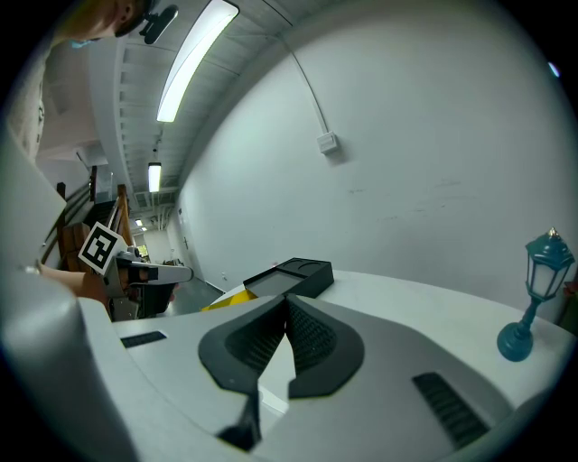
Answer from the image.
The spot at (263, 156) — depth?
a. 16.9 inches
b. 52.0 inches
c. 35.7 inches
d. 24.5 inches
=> c
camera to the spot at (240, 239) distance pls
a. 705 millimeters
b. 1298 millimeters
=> b
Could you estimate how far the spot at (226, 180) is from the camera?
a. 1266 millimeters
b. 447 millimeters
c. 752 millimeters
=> a
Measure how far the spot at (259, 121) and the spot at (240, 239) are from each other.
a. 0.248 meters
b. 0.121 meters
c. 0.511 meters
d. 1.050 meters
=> d
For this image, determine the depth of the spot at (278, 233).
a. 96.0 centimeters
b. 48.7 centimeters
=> a
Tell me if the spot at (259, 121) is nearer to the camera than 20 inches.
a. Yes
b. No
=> b
